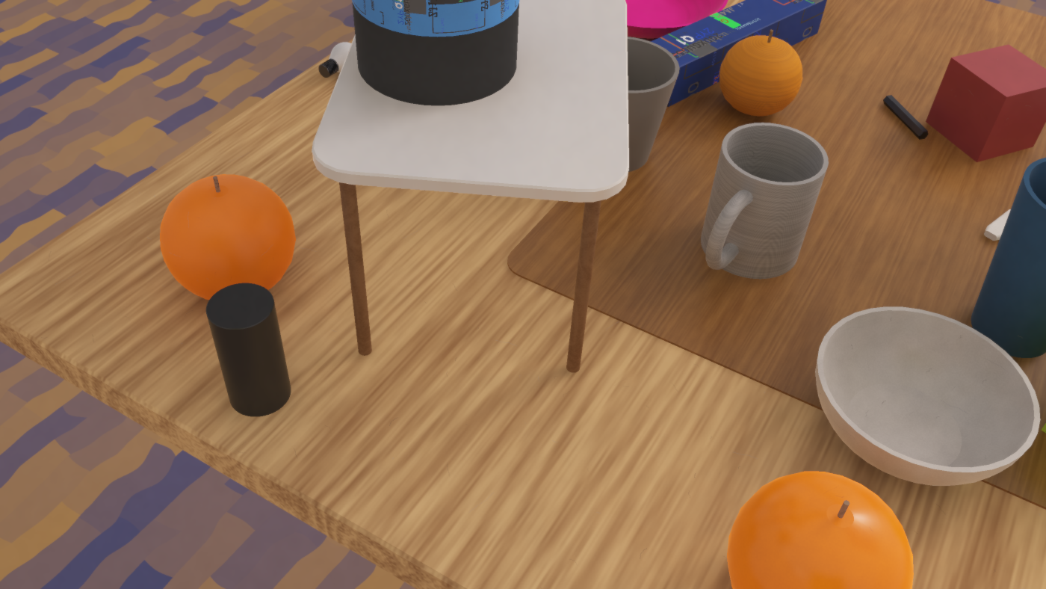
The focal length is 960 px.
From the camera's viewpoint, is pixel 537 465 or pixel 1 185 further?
pixel 1 185

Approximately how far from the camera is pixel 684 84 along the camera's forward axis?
0.776 meters

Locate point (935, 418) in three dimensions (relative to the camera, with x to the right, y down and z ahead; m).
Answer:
(0.238, 0.071, 0.552)

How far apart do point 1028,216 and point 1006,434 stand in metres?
0.123

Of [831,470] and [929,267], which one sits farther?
[929,267]

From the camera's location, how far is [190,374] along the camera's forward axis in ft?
1.834

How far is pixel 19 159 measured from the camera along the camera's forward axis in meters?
2.011

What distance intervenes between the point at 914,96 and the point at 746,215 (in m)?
0.302

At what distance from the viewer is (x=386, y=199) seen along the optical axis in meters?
0.682

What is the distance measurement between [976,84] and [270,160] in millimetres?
534

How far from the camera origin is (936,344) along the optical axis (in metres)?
0.564

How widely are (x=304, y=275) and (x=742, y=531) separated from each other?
328mm

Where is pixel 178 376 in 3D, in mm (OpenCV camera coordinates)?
(-200, 48, 557)

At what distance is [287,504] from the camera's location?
0.520 meters

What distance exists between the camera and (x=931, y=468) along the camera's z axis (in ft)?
1.572

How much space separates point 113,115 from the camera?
84.24 inches

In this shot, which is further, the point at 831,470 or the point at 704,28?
the point at 704,28

